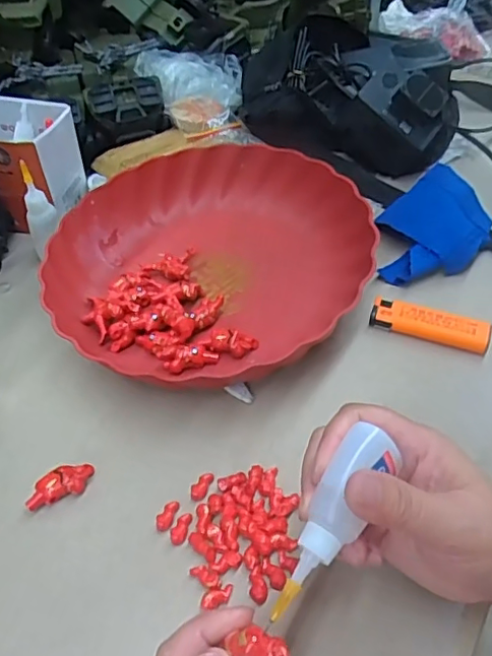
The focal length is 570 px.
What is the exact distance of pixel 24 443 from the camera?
1.241ft

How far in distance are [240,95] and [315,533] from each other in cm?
50.3

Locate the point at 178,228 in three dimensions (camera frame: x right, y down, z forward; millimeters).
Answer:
(-61, -89, 507)

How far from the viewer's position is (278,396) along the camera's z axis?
389mm

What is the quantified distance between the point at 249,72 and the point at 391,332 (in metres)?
0.377

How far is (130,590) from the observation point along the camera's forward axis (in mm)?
309

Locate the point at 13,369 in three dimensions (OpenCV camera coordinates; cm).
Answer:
(-17.2, 3.0, 41.5)

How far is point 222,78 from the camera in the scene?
613 mm

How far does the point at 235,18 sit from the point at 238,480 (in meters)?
0.547

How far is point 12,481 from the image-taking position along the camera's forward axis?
1.184ft

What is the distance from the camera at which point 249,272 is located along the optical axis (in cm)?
47.0

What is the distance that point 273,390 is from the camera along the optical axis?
39.2 cm

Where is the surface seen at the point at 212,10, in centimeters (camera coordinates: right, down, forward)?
(-4.2, -39.9, 70.8)

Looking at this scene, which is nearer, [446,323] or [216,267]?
[446,323]

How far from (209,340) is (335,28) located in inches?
16.15

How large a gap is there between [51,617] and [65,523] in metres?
0.053

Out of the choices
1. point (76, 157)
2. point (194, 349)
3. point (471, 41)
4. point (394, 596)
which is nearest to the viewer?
point (394, 596)

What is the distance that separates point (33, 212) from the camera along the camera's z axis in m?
0.464

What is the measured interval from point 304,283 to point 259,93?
21.4 centimetres

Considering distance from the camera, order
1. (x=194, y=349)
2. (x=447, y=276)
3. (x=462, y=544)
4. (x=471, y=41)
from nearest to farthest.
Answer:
(x=462, y=544) < (x=194, y=349) < (x=447, y=276) < (x=471, y=41)

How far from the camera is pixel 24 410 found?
0.394 meters

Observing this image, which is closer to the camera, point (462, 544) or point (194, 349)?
point (462, 544)

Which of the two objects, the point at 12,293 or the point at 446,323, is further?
the point at 12,293
